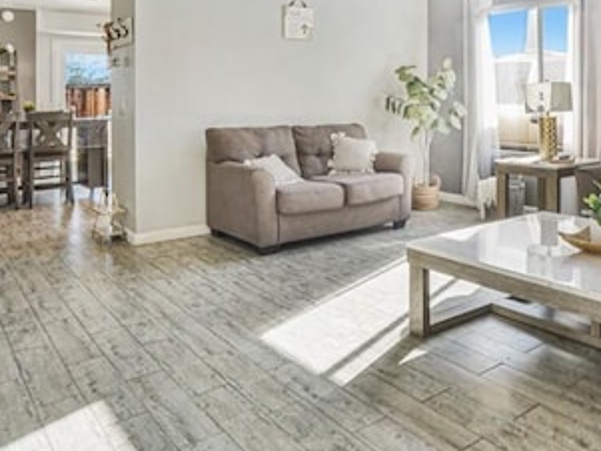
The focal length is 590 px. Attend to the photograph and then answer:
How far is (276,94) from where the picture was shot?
17.6 ft

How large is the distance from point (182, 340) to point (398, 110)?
3751mm

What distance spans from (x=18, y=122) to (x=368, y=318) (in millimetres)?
5202

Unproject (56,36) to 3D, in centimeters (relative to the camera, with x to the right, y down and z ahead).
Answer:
(-363, -295, 990)

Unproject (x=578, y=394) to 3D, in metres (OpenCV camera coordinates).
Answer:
(1.02, 0.62, 2.09)

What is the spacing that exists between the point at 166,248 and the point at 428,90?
9.12 feet

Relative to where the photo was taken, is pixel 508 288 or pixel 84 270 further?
pixel 84 270

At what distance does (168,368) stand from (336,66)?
3715 mm

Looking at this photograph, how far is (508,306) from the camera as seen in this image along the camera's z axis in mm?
2903

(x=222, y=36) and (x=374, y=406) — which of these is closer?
(x=374, y=406)

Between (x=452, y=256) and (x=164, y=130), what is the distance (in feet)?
10.1

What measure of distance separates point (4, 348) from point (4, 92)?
302 inches

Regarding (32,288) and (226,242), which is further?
(226,242)

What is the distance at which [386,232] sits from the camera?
4932mm

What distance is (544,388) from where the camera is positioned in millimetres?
2162

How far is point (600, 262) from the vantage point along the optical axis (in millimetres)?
2219

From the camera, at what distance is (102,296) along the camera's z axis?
12.2 ft

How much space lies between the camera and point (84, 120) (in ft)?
24.8

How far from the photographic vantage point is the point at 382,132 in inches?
238

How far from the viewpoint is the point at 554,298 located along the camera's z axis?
2009 mm

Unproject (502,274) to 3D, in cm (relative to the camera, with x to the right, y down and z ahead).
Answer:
(78, 19, 221)

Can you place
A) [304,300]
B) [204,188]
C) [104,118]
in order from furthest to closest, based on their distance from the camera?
[104,118] > [204,188] > [304,300]

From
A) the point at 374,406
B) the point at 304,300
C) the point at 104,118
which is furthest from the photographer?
the point at 104,118
